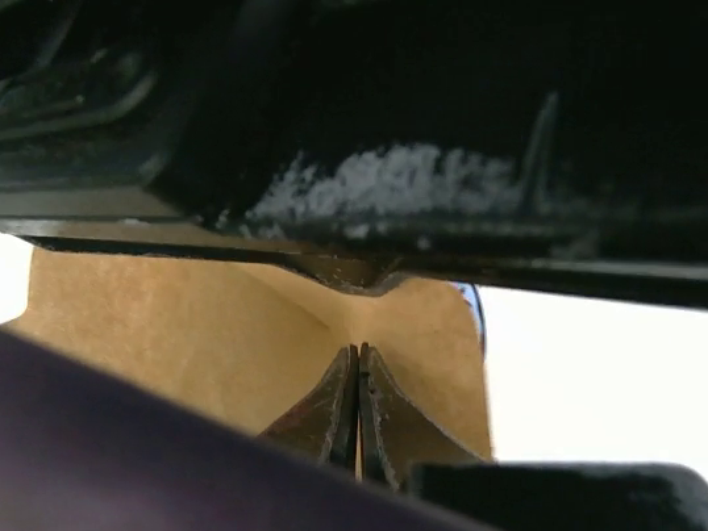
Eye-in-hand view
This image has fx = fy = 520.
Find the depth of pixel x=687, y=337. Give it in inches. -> Maybe 12 inches.
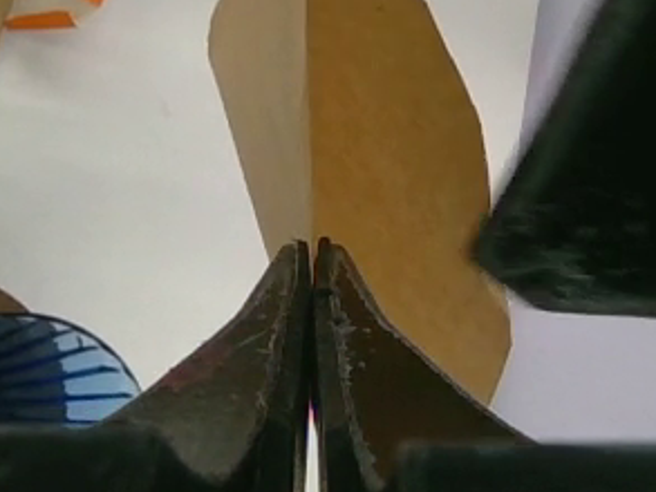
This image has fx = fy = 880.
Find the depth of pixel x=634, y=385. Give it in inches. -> Maybe 23 inches.
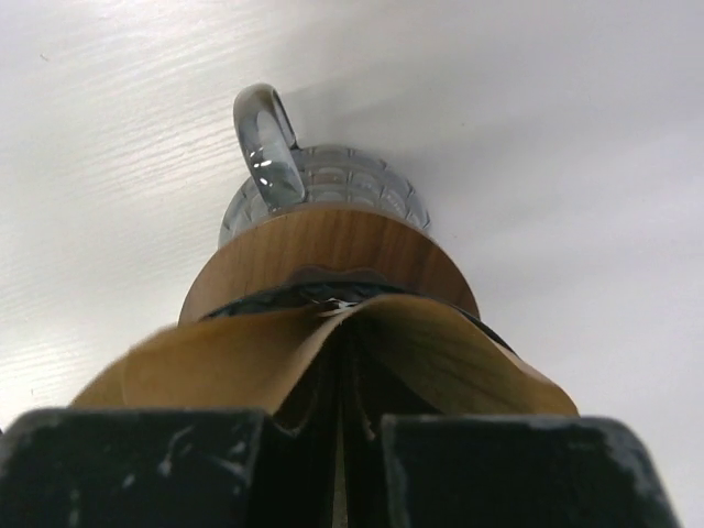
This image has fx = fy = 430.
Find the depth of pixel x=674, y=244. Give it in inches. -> Maybe 10 inches.
